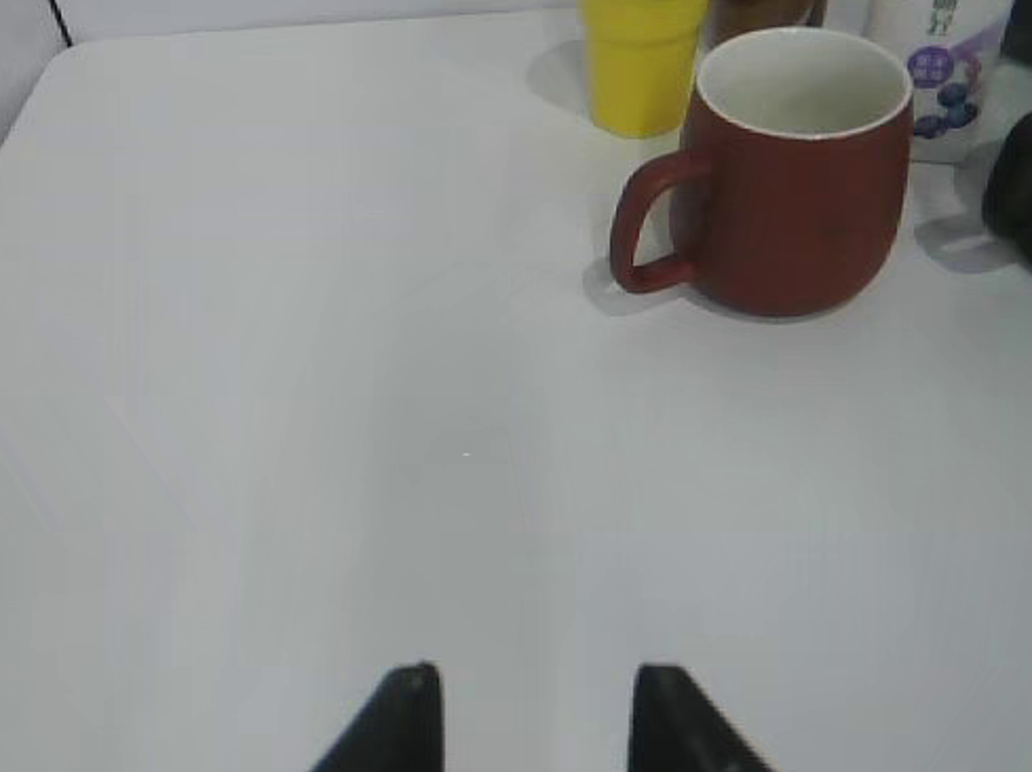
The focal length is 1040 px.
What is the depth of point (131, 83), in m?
0.57
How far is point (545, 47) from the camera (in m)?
0.57
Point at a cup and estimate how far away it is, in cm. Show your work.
Pixel: (788, 171)
Edge pixels: (677, 152), (901, 191)
Apparent size = √((901 - 677)² + (191 - 152)²) = 227 px
Real size ≈ 8.4 cm
Depth = focal length · real size / apparent size = 1040 · 8.4 / 227 = 38.5 cm
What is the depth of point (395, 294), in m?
0.44
